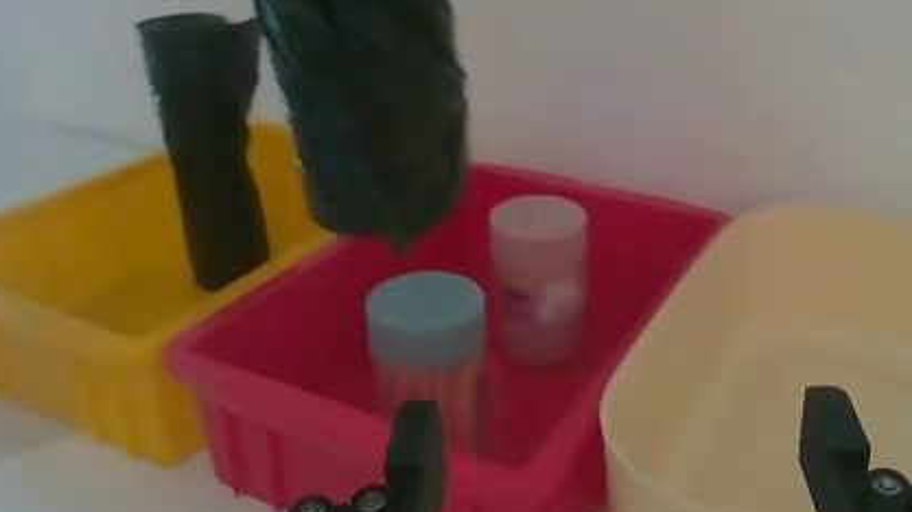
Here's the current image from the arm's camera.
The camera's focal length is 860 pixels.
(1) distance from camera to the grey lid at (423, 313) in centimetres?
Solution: approximately 36.5 centimetres
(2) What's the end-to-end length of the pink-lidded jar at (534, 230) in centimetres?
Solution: approximately 8.8 centimetres
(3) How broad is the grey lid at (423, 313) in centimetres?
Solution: approximately 4.8 centimetres
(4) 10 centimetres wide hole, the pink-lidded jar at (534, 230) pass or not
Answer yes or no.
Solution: yes
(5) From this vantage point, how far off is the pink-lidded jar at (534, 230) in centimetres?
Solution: approximately 43.0 centimetres
